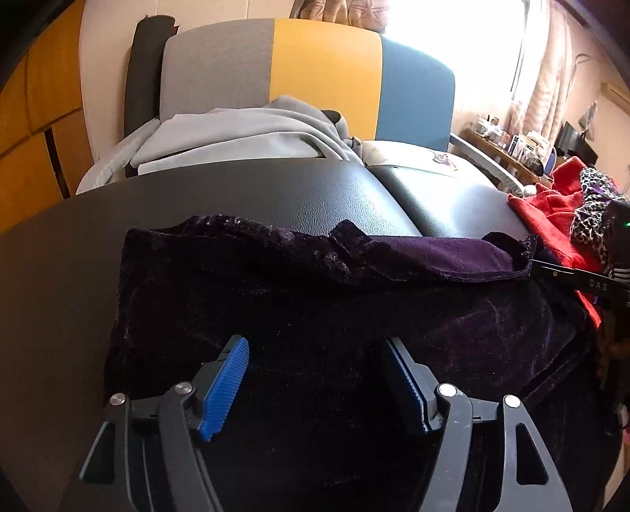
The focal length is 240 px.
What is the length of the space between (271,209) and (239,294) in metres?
0.12

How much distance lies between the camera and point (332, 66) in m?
0.57

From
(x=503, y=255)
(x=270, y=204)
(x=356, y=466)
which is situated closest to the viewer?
(x=356, y=466)

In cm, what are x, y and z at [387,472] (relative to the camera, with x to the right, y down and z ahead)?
(3.4, 8.9, 8.0)

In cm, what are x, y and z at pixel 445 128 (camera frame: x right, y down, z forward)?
(55.7, -61.9, 77.7)

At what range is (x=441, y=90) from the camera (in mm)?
671

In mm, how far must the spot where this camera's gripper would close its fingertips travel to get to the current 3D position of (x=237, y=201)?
159

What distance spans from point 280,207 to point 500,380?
0.22 meters

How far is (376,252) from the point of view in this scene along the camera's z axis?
0.12 meters

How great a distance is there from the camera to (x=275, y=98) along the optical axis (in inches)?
24.13

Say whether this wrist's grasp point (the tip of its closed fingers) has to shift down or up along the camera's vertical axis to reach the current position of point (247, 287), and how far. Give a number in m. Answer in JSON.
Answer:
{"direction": "up", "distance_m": 0.028}

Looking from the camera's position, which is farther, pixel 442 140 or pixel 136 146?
pixel 442 140

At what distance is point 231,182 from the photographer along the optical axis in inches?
9.73

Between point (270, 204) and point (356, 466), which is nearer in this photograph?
point (356, 466)

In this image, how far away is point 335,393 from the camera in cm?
10.2

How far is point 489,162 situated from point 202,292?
3.308ft

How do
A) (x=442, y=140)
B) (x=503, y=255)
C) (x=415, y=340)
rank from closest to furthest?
(x=415, y=340) → (x=503, y=255) → (x=442, y=140)

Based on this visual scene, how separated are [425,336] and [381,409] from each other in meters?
0.04

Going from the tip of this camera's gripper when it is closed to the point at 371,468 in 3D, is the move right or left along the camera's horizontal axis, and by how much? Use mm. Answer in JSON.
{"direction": "right", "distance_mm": 27}

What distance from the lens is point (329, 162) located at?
0.31 meters

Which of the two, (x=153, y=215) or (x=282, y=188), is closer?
(x=153, y=215)

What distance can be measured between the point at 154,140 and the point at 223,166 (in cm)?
37.3

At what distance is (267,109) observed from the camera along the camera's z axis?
1.734ft

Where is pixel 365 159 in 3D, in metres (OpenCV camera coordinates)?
(0.159, -0.356, 0.676)

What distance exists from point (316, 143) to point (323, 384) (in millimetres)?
564

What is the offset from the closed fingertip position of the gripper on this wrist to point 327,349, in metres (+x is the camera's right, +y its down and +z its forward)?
(0.006, 0.000, -0.019)

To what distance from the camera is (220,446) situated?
0.273ft
